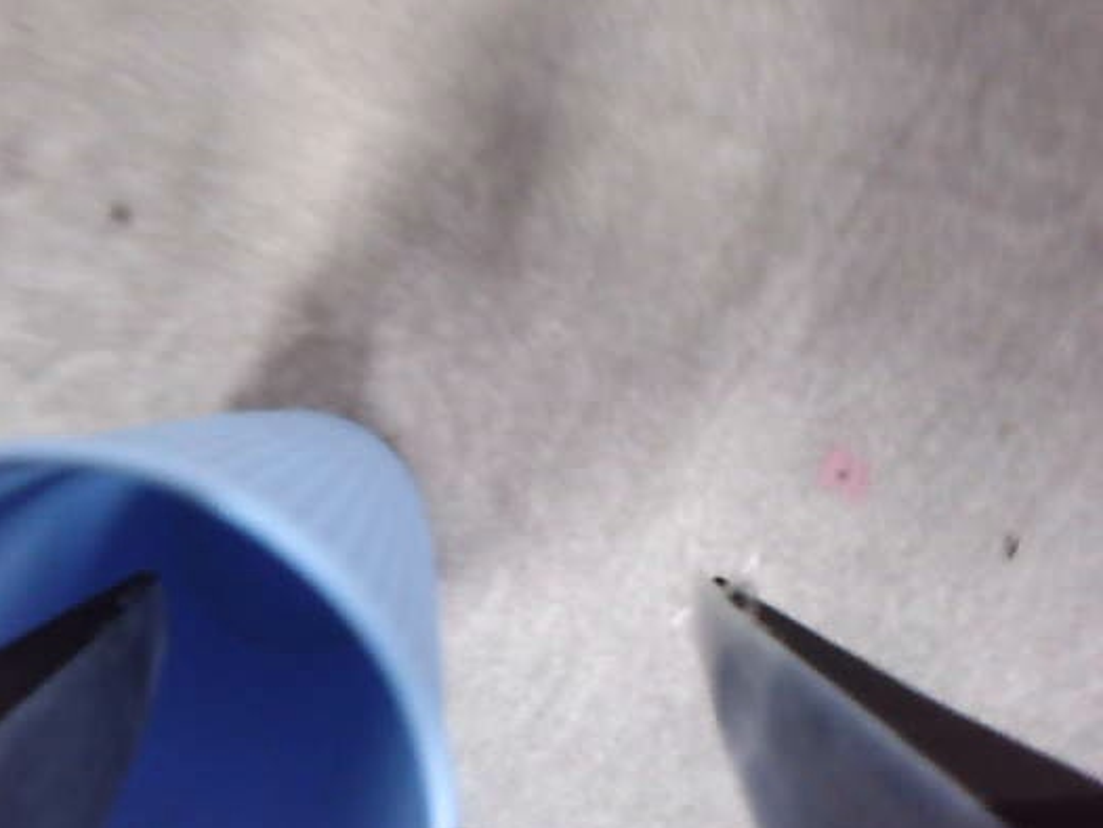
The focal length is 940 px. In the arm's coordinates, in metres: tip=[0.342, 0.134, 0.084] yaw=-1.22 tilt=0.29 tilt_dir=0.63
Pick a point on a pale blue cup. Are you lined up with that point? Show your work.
Pale blue cup: at (293, 774)
Going straight down, the gripper lands at: (446, 598)
Gap right in the picture ≈ -0.029 m
Gap up in the picture ≈ -0.042 m
Picture right, in the arm's axes = (cos(yaw), sin(yaw)) = (cos(-1.22), sin(-1.22)) = (0.344, -0.939)
Picture up, in the arm's axes = (-sin(yaw), cos(yaw)) = (0.939, 0.344)
Move = gap right × picture right + gap up × picture up = -0.029 × (0.344, -0.939) + (-0.042) × (0.939, 0.344) = (-0.049, 0.013) m
Target = tip + move = (0.342, 0.134) + (-0.049, 0.013) = (0.293, 0.147) m
Length of the move = √((-0.049)² + 0.013²) = 0.051 m
Lined up (within 0.02 m)? 0.051 ≥ 0.02, so no
